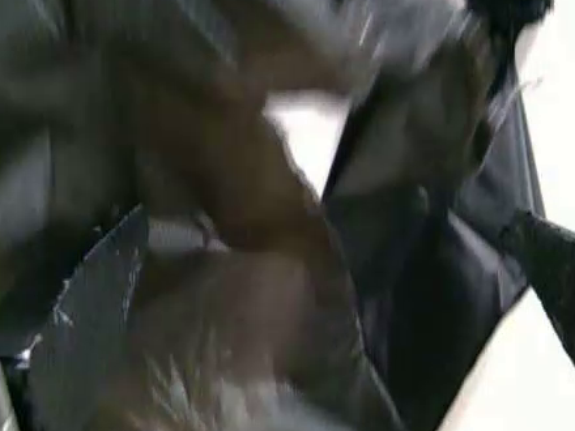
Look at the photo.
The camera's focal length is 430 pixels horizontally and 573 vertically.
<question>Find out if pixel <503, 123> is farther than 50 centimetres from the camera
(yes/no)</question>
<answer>No</answer>
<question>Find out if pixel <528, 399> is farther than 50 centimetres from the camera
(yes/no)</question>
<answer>No</answer>
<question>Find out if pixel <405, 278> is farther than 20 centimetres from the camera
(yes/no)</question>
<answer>Yes</answer>
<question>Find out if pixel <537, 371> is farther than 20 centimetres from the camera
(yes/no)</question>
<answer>Yes</answer>
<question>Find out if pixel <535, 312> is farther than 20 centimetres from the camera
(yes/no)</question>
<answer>Yes</answer>
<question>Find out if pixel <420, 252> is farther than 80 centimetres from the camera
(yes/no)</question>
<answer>No</answer>
